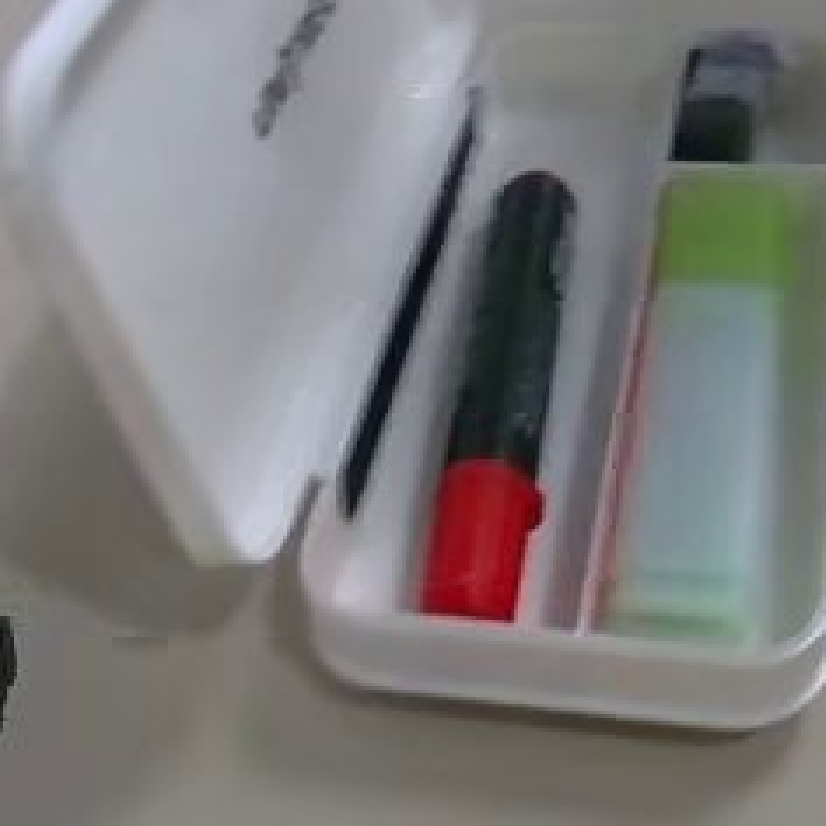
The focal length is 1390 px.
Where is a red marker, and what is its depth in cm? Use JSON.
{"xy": [488, 509], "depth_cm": 22.5}
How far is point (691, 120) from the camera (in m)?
0.289
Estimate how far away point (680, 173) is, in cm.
27.7
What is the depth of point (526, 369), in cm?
24.5
